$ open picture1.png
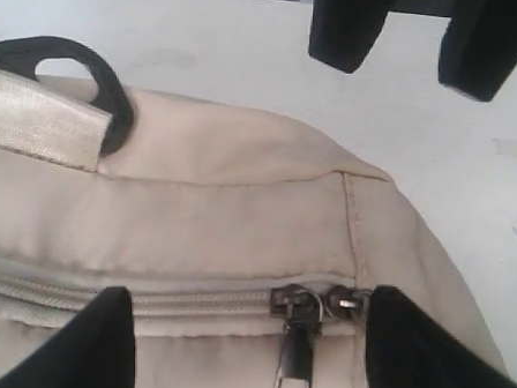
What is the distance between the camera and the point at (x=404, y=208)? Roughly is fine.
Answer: 17 centimeters
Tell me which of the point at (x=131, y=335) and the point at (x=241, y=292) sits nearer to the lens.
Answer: the point at (x=131, y=335)
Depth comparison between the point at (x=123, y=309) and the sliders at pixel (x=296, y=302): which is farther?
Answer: the sliders at pixel (x=296, y=302)
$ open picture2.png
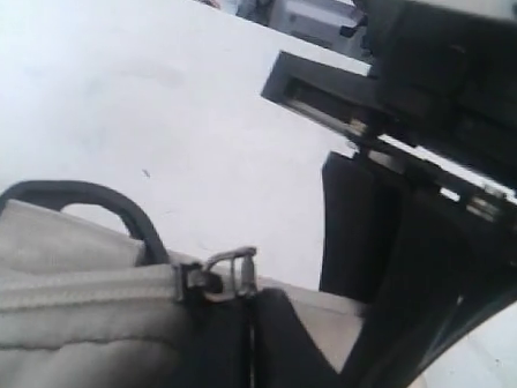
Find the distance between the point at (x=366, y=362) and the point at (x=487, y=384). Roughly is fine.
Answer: 26 centimeters
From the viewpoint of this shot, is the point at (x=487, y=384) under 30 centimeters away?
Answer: no
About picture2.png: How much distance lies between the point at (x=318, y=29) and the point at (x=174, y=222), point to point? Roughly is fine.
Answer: 154 centimeters
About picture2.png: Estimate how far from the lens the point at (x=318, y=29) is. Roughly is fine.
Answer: 183 centimeters
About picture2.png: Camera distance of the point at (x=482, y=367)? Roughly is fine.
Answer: 39 centimeters
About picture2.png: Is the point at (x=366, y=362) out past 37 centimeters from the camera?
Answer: no
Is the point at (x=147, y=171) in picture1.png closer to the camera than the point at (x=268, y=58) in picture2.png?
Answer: yes
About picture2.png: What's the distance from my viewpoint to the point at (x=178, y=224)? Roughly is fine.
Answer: 42 centimeters
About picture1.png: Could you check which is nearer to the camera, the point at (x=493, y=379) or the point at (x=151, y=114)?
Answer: the point at (x=493, y=379)
